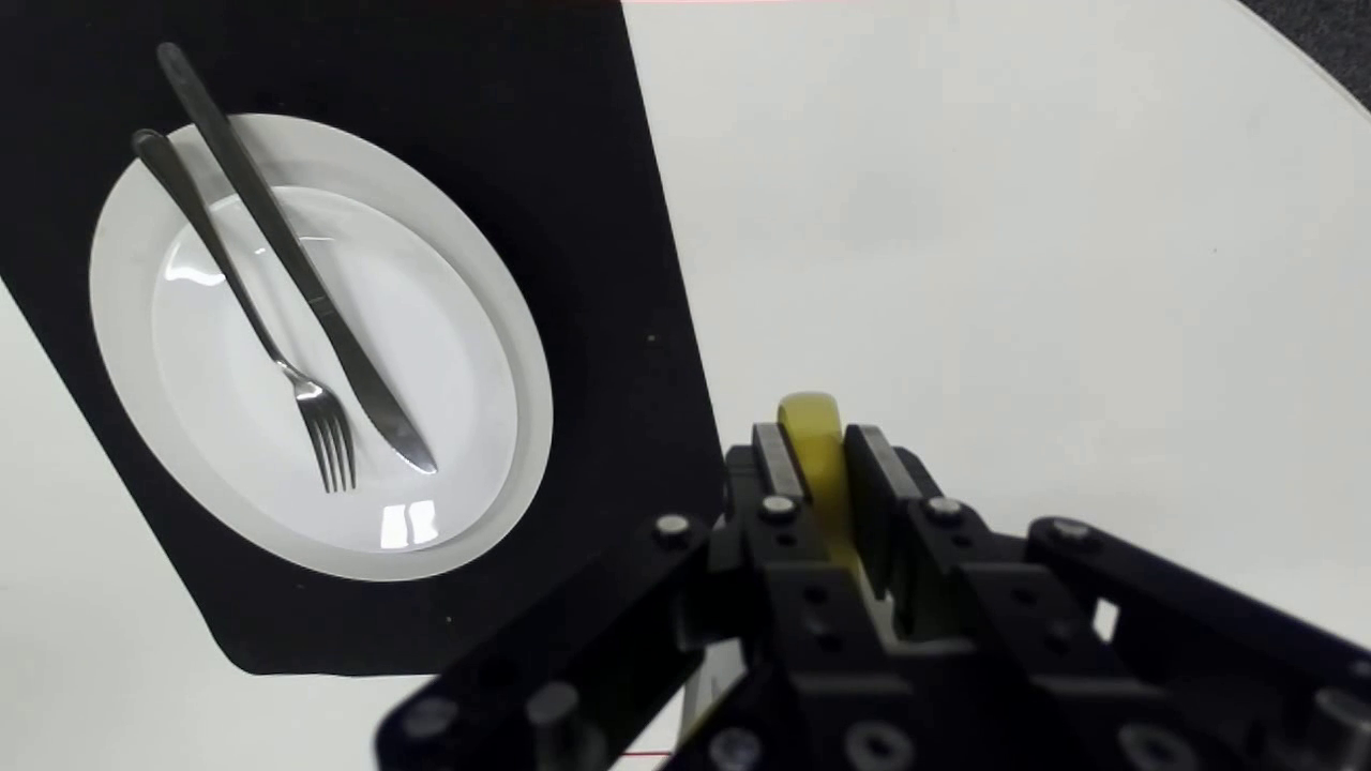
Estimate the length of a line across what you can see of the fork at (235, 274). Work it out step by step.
Real size ≈ 18.3 cm
Endpoints: (155, 131), (355, 486)
Size in pixels = √((355 - 155)² + (486 - 131)²) = 407 px
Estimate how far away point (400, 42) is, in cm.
30.8
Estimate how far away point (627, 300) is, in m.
0.34
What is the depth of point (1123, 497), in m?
0.33
